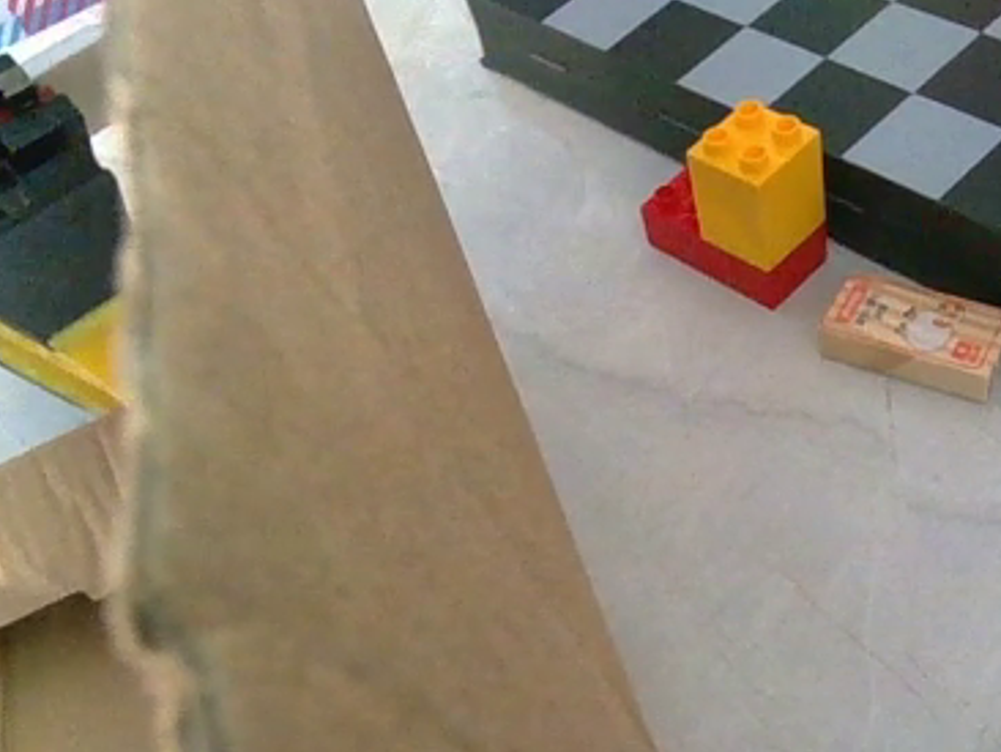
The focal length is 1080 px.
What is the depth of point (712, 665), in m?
0.317
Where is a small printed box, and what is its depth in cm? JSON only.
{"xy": [917, 332], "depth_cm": 35.3}
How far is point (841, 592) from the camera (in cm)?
32.3
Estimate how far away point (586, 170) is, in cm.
45.1
